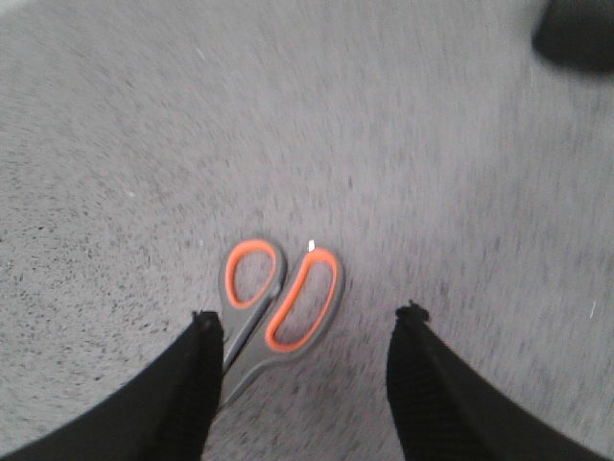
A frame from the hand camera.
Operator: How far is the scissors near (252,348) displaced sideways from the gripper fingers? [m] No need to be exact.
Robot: 0.03 meters to the left.
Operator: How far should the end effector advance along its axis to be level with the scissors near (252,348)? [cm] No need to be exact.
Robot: 12 centimeters.
